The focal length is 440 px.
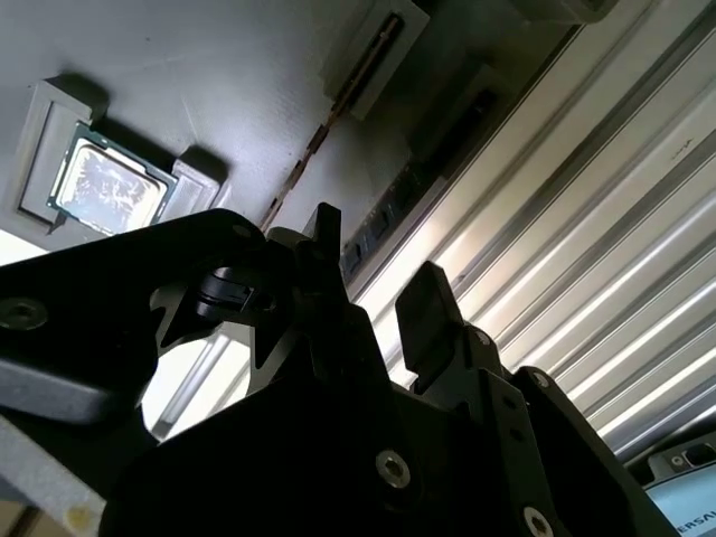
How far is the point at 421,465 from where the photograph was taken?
6.8cm

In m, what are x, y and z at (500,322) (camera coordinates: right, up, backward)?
(0.070, -0.027, -0.217)

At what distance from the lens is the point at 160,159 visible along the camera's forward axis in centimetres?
16.7

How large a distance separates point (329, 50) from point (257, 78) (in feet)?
0.09

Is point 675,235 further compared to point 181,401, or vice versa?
point 181,401

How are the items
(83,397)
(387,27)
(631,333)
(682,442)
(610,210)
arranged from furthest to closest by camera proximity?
(682,442)
(631,333)
(610,210)
(387,27)
(83,397)

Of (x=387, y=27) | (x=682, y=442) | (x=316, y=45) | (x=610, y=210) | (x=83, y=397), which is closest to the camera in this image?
(x=83, y=397)

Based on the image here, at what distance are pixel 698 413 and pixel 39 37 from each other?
36.0cm

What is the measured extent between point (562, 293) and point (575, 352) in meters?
0.04

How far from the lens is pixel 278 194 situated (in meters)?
0.17

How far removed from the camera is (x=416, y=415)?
8.3 cm

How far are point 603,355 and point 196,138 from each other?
0.724 ft

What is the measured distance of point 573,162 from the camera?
17.7cm

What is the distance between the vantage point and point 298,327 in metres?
0.09

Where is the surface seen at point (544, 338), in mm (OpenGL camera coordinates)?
(94, -36, -222)

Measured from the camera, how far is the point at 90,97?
0.15 metres

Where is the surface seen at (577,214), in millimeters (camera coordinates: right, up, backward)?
(95, 23, -188)

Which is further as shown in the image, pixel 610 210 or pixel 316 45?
pixel 610 210

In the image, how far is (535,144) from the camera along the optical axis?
173mm

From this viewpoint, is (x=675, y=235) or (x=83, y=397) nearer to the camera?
(x=83, y=397)

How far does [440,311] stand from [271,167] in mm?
87

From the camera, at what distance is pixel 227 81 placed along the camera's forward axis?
0.15 metres

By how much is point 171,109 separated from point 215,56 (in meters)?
0.03
